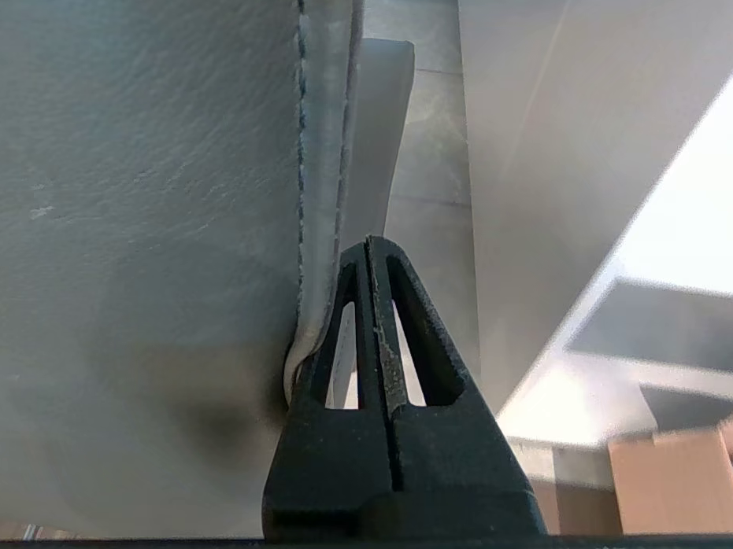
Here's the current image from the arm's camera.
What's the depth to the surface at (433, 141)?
Around 1.356 m.

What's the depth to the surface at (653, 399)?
Around 0.768 m.

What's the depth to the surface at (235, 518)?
Around 0.169 m.

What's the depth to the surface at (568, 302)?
Around 0.523 m.

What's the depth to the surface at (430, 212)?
Around 1.177 m.

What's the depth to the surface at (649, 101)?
Around 0.411 m.

